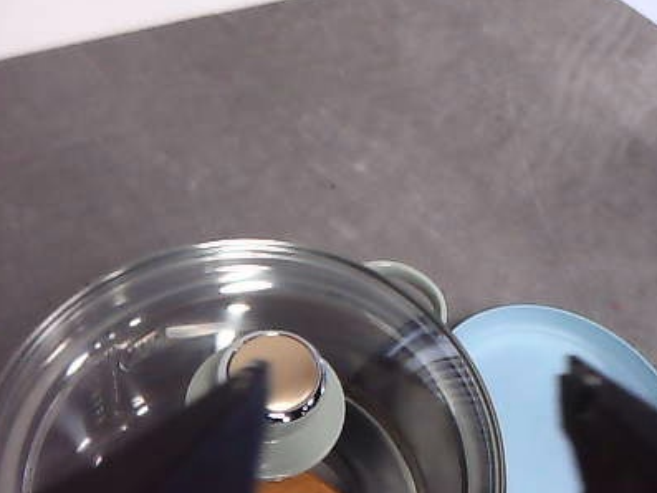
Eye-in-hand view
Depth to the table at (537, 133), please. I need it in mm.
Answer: 803
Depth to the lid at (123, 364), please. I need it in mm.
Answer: 412
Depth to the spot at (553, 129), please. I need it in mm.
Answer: 813
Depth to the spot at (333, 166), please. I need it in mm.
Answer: 723
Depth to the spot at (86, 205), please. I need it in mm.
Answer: 647
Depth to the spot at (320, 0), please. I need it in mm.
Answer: 938
